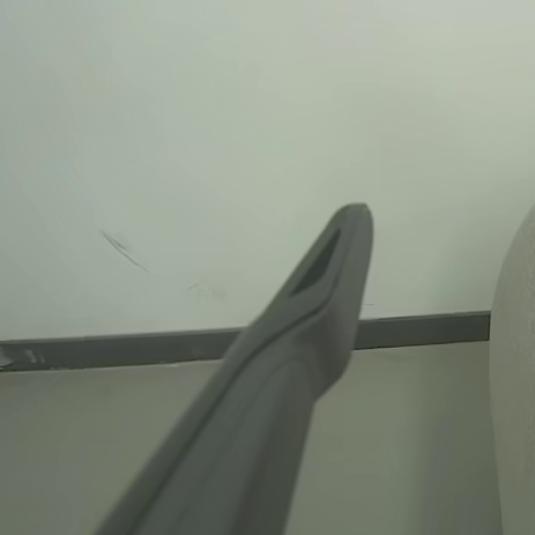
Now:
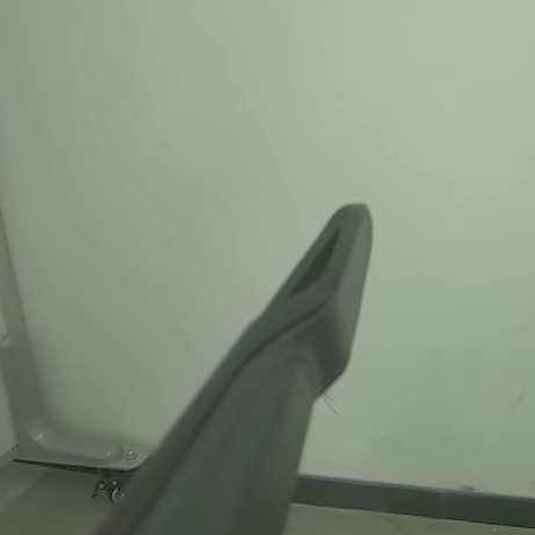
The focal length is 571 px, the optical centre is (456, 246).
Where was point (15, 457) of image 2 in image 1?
out of view
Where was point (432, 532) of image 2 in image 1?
hidden
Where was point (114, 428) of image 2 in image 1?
out of view
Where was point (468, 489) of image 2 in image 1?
hidden
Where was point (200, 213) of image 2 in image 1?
out of view
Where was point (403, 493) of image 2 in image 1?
[233, 339]
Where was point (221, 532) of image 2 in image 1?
on the gripper
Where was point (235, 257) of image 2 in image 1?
out of view
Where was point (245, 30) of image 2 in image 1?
out of view
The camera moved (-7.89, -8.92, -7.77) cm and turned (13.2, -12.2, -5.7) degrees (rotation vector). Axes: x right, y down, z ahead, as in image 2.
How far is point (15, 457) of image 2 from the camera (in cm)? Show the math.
Match in image 1: out of view, so can't triangulate
Estimated depth ≈ 89.7 cm
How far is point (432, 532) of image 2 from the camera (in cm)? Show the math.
Match in image 1: hidden, so can't triangulate
Estimated depth ≈ 84.0 cm
